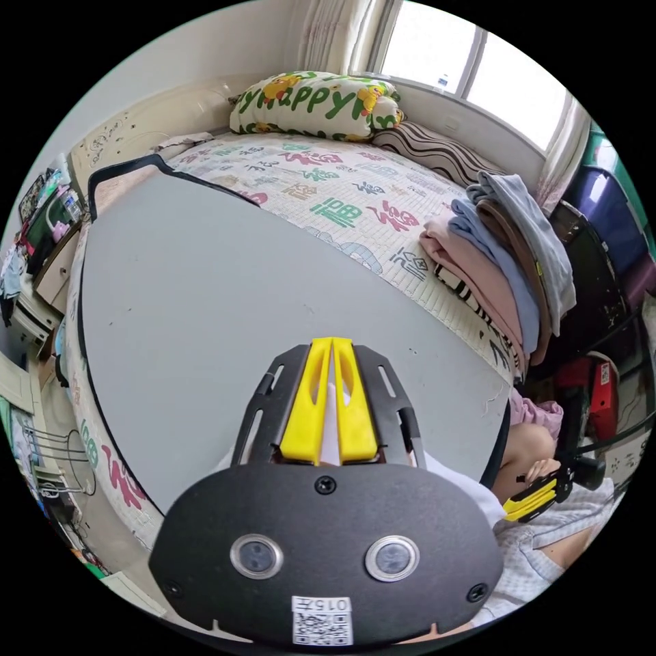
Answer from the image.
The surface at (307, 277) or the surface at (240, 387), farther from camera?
the surface at (307, 277)
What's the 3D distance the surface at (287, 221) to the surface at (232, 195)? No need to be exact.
234 mm
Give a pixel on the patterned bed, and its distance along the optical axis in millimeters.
(341, 198), 436 mm
